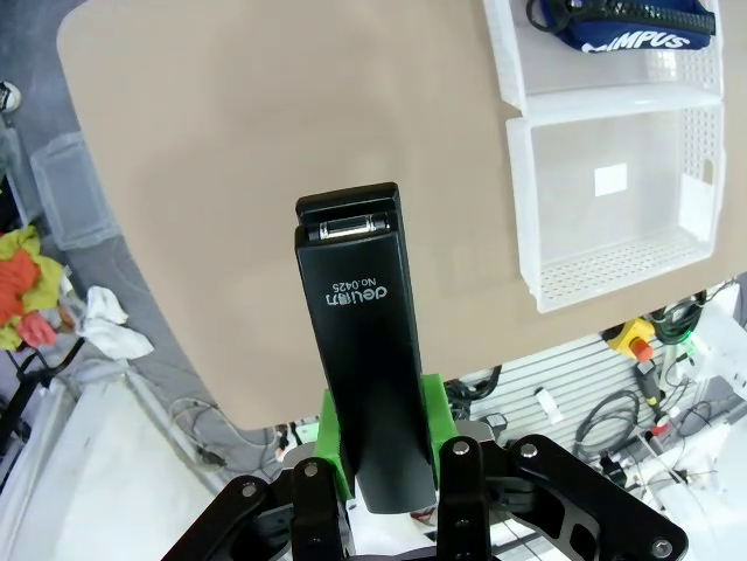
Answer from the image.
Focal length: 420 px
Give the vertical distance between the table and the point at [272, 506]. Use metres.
0.365
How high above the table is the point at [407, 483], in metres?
0.345
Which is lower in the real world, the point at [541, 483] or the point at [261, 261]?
point at [261, 261]
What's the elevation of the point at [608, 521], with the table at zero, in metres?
0.394
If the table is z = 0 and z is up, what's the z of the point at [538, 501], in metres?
0.376
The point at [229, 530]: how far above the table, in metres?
0.373
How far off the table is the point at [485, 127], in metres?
0.000
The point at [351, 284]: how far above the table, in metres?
0.332
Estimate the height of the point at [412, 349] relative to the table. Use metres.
0.336
